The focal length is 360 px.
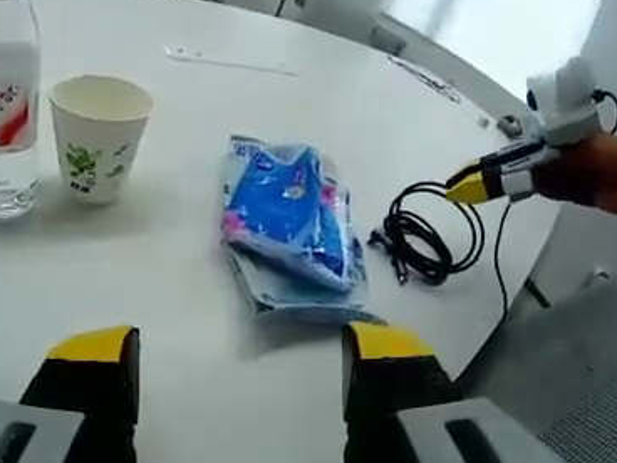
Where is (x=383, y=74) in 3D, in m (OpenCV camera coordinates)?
(0.274, -0.522, 1.117)

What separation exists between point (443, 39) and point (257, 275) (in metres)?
2.851

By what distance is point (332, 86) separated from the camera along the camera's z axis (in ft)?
2.368

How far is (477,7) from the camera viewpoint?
2.104 meters

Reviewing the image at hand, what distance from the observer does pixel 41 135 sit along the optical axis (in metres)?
0.245

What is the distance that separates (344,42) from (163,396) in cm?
146.4

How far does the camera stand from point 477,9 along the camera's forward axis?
2.106 metres

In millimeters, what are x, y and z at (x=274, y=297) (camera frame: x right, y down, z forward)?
(-21, 43, 229)

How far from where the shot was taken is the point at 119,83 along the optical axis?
21.7 cm

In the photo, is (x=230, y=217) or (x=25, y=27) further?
(x=230, y=217)

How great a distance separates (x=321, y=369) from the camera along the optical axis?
0.748 feet

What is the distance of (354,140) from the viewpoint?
1.759 feet

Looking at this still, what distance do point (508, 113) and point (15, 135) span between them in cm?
273.9

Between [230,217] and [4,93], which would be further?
[230,217]

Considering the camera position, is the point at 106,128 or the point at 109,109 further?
the point at 109,109

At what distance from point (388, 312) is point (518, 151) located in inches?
8.40

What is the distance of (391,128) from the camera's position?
670 mm
